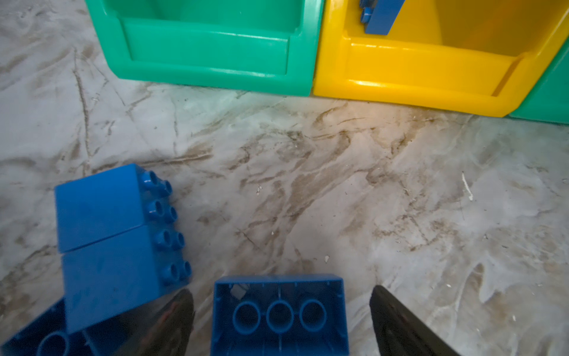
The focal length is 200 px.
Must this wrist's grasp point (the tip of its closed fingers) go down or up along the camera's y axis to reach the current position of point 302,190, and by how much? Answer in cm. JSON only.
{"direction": "up", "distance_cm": 4.7}

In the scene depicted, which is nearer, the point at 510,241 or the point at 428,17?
the point at 510,241

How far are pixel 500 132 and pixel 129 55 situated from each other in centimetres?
25.8

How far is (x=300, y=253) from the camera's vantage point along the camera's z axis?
0.392ft

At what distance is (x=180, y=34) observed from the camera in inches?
4.29

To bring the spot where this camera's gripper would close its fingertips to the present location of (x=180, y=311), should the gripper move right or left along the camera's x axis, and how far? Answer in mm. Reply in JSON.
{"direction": "left", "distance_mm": 42}

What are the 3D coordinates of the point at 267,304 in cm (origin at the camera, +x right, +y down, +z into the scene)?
(-0.7, 5.3, 9.6)

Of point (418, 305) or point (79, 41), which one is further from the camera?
point (79, 41)

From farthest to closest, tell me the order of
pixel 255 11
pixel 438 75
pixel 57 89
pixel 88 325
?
pixel 255 11, pixel 57 89, pixel 438 75, pixel 88 325

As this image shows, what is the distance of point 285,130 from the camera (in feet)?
0.461

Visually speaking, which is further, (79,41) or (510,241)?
(79,41)

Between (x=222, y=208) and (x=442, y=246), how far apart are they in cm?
14.0

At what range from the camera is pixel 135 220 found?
0.304ft

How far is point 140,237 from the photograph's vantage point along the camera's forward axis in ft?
0.299

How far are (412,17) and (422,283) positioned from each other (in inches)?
8.17

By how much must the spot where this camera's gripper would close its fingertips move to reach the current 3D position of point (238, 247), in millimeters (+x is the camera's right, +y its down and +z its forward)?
(-25, -16, 23)

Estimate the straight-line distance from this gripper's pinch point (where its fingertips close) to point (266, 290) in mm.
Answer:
8

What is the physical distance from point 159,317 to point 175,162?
0.278ft

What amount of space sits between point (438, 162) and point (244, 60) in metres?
0.144

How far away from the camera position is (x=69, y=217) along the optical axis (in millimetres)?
91

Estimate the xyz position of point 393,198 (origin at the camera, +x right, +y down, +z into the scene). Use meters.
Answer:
(0.075, 0.008, 0.132)

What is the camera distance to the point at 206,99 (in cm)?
14.4

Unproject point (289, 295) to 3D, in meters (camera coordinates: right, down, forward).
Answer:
(0.004, 0.050, 0.098)

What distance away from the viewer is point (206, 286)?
112mm

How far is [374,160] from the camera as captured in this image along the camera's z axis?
0.454ft

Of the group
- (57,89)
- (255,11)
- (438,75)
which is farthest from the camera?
(255,11)

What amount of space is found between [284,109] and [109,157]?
120 millimetres
